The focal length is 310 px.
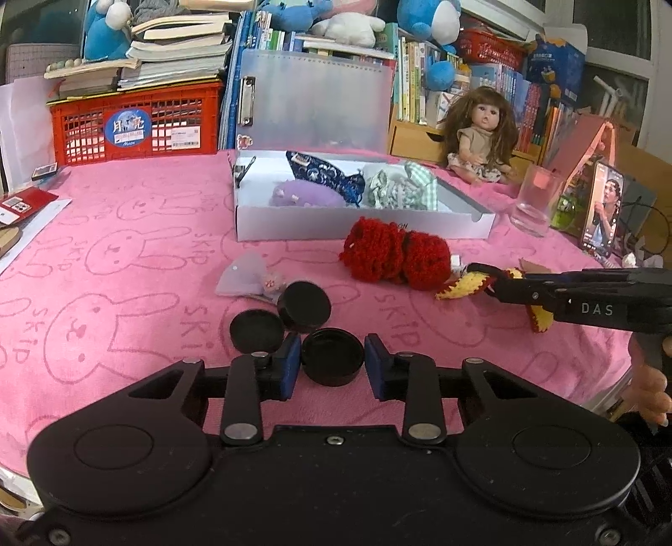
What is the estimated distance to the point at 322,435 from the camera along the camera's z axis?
0.197 feet

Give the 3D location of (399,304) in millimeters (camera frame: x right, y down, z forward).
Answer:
(49, 30, 235)

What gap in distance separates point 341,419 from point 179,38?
63.6cm

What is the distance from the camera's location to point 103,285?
19.8cm

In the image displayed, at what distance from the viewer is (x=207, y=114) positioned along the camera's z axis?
0.513m

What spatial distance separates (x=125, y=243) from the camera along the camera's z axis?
25.1 centimetres

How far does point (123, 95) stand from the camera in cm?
42.8

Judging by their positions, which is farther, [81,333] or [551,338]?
[551,338]

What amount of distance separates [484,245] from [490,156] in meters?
0.413

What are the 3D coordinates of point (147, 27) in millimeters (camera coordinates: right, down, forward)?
(-343, -437, 367)

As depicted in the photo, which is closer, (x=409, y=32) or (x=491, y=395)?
(x=491, y=395)

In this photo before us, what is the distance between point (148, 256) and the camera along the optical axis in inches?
9.42

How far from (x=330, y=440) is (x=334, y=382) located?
3.93 inches

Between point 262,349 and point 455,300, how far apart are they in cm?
16.1

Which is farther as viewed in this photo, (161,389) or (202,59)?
(202,59)

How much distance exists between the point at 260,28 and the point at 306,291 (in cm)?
55.8

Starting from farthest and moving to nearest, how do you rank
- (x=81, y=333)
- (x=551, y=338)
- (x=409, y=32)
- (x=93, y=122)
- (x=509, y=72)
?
(x=509, y=72), (x=409, y=32), (x=93, y=122), (x=551, y=338), (x=81, y=333)

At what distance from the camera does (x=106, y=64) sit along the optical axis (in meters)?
0.360

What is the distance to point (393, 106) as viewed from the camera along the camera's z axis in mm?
632

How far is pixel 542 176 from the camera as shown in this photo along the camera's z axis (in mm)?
474

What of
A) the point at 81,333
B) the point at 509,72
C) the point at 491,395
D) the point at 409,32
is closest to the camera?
the point at 491,395

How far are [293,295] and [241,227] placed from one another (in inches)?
4.31

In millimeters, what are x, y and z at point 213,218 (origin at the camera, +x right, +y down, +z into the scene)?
(-130, -50, 314)
